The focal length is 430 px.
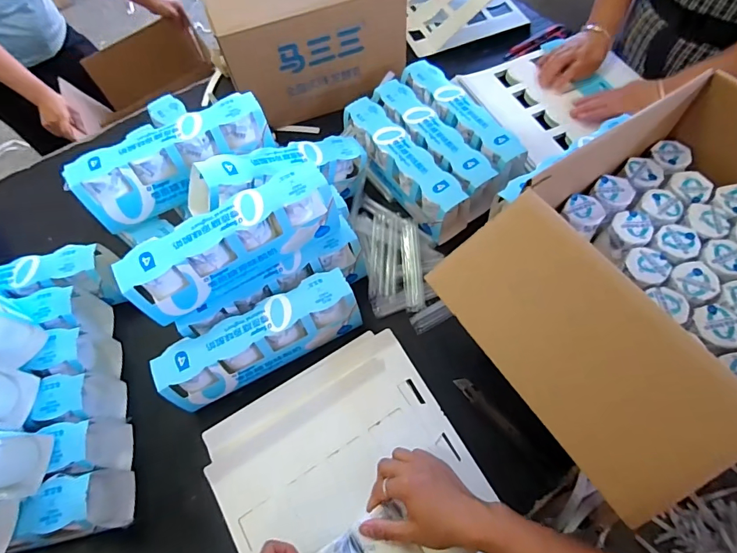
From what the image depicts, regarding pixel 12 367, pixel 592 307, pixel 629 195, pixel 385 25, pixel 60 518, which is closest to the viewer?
pixel 592 307

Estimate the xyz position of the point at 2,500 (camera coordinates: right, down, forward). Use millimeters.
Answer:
(-387, 238, 450)

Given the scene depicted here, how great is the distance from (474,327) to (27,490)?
53.0 cm

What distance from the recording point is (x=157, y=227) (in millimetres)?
646

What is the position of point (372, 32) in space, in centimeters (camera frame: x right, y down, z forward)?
(0.8, -42.1, 73.5)

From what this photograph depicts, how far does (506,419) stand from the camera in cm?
56.1

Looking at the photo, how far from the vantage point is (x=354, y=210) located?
0.727m

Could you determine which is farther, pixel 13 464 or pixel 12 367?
pixel 12 367

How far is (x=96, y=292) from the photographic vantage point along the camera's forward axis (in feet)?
2.081

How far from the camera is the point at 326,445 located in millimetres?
559

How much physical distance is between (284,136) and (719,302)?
2.377 feet

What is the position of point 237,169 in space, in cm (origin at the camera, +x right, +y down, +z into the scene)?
(-17.6, -14.4, 57.0)

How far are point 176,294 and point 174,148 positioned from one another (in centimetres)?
20.6

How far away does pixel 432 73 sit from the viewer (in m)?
0.744

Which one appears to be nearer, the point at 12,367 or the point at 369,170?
the point at 12,367

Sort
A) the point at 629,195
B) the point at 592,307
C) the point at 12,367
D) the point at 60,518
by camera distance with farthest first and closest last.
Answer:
the point at 629,195, the point at 12,367, the point at 60,518, the point at 592,307

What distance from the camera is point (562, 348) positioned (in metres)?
0.435

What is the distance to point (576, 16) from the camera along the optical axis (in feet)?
3.829

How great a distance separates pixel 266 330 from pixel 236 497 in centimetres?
21.1

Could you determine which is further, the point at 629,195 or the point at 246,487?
the point at 629,195

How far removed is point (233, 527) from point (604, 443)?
1.415 feet

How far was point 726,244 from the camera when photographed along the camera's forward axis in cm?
55.6

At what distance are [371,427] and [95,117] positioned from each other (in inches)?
44.80
